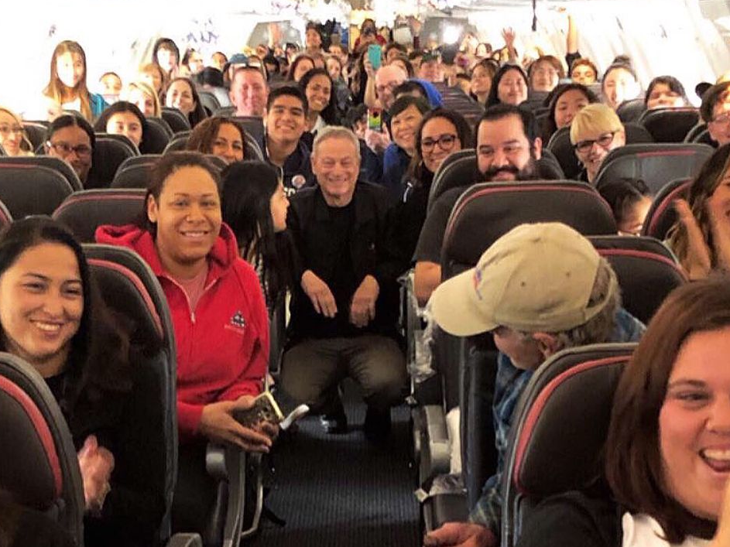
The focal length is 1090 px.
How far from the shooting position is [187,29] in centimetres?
2489

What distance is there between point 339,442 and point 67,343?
114 inches

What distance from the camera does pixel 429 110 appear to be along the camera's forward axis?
6825 mm

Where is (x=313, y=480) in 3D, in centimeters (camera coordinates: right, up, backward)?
(-24, -96, -502)

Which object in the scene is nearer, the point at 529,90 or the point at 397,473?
the point at 397,473

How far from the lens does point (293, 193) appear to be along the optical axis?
5.69 meters

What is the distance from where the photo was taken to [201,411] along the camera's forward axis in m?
3.48

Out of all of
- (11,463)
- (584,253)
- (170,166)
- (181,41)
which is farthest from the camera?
(181,41)

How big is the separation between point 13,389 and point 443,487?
5.32ft

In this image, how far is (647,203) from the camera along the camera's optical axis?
458cm

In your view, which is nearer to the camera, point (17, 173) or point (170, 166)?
point (170, 166)

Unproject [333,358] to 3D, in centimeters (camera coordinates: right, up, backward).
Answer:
(-15, -40, -517)

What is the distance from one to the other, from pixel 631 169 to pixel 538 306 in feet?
10.3

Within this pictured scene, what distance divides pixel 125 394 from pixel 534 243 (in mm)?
1163

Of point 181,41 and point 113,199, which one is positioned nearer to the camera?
point 113,199

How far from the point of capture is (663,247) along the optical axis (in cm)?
311

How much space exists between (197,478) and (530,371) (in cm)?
143

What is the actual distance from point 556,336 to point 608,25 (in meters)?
14.9

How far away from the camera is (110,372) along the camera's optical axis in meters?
2.78

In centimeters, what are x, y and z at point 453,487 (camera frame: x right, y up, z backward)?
(27, -65, -333)

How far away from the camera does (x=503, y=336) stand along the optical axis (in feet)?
8.21

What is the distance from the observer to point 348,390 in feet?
20.7

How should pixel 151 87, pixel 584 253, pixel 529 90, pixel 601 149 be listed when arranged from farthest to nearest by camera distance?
1. pixel 529 90
2. pixel 151 87
3. pixel 601 149
4. pixel 584 253
